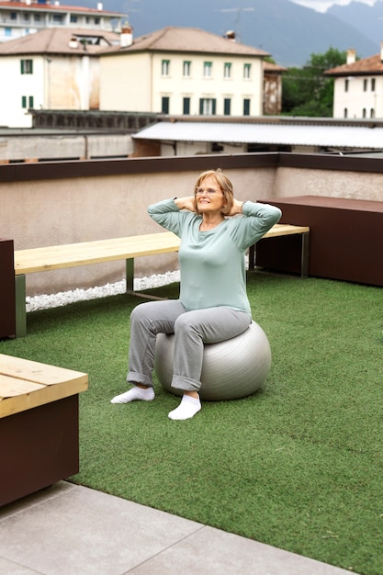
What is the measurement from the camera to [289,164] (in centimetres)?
1116

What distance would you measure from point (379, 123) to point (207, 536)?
24.9 meters

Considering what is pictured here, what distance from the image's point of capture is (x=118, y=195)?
9.45m

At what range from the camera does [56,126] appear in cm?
4625

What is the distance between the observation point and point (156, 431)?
4.78 meters

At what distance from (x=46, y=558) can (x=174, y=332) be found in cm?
207

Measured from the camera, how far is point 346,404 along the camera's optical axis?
5.29 m

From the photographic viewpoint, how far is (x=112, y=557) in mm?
3357

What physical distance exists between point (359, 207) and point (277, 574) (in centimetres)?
661

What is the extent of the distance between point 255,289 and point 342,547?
554 cm

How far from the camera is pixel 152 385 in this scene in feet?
17.5

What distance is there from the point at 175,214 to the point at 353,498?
2.19 meters

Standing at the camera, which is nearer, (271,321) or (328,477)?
(328,477)

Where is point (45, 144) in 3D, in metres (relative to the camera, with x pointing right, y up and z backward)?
(-5.00, 4.89, -32.25)

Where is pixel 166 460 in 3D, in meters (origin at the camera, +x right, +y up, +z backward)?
(-0.11, -0.80, -4.36)

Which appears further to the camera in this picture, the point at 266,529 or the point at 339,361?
the point at 339,361

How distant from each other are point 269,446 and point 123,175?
211 inches

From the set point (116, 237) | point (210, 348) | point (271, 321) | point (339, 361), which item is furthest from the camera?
point (116, 237)

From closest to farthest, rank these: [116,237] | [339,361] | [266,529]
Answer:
[266,529]
[339,361]
[116,237]

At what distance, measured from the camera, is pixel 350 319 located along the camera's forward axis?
7.62 meters

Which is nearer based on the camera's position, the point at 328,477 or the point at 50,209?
the point at 328,477

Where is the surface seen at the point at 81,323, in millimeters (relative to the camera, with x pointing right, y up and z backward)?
(-865, -285, -7395)

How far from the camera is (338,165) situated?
35.1 ft
